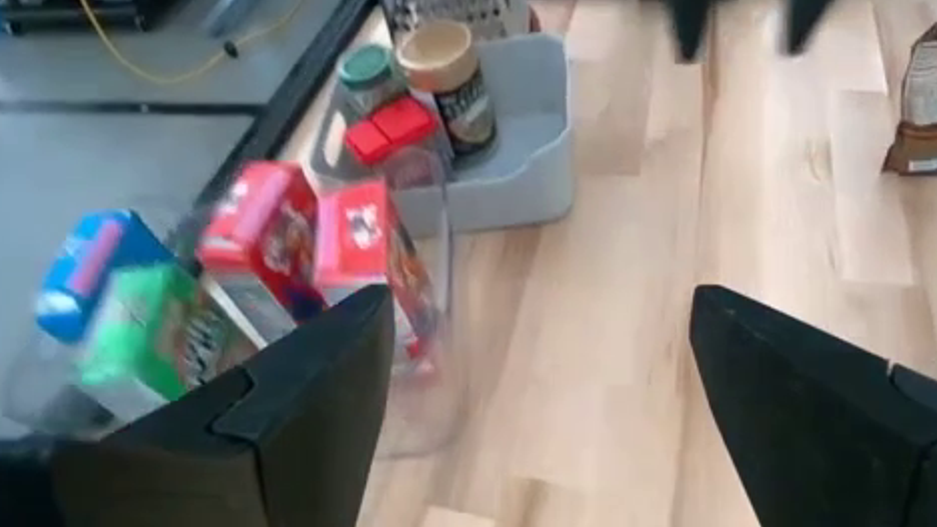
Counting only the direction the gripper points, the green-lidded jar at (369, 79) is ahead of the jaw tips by 16 inches.
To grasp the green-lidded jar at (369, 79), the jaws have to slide left.
